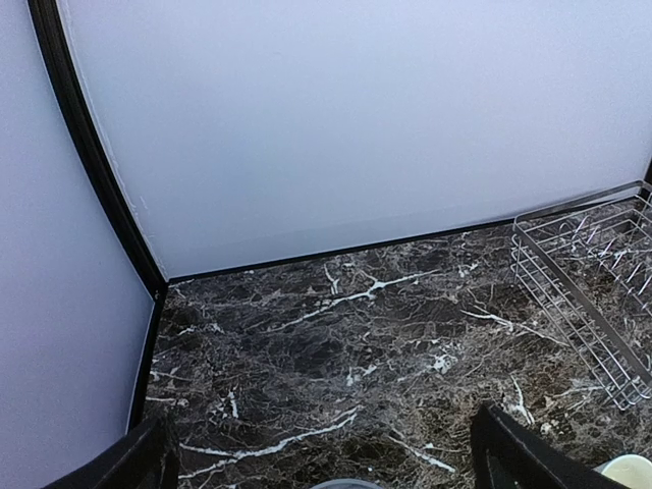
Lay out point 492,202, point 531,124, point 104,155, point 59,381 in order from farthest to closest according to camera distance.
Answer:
point 492,202, point 531,124, point 104,155, point 59,381

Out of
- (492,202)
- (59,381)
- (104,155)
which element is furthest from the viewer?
(492,202)

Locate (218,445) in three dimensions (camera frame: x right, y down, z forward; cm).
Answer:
(-11.7, 23.6, 35.5)

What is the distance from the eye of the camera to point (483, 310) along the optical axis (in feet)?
1.511

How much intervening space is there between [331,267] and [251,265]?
0.155m

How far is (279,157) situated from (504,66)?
392 mm

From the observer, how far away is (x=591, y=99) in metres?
0.491

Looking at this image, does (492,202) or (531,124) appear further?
(492,202)

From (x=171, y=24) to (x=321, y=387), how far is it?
0.509 m

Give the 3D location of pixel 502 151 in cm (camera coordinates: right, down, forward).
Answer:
(32.9, -16.8, 54.8)

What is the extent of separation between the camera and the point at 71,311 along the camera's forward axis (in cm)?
36.3

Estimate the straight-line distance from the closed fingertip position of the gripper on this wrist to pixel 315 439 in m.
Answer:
0.308

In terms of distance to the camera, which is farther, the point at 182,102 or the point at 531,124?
the point at 531,124

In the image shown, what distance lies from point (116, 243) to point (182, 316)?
16.6 cm

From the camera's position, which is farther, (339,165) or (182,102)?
(339,165)

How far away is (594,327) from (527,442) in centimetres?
49.1

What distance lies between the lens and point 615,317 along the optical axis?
1.299 feet

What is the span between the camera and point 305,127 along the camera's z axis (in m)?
0.491

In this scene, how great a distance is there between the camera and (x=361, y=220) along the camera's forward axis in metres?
0.605

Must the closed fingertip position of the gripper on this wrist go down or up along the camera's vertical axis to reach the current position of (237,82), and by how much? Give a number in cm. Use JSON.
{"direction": "up", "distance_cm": 27.9}

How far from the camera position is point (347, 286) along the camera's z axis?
21.07 inches

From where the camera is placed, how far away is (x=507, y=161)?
1.840ft

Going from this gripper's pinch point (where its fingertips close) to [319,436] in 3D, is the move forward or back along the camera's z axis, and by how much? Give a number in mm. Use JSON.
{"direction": "forward", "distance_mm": 263}

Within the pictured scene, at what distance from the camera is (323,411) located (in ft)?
1.246

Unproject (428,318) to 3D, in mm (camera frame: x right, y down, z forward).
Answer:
(155, 102, 466)

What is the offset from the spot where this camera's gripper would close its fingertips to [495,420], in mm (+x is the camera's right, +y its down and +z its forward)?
(46, -7, -14)

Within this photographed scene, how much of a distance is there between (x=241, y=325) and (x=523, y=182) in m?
0.572
